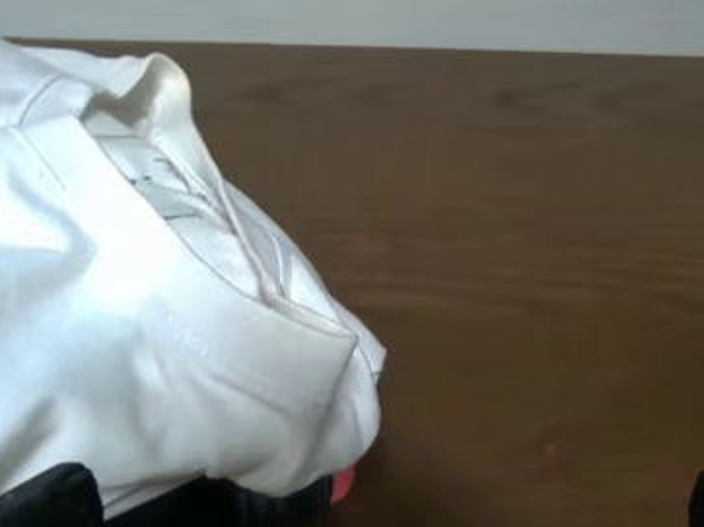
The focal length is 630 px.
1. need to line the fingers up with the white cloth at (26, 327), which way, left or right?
left
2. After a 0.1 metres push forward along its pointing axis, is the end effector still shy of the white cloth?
no
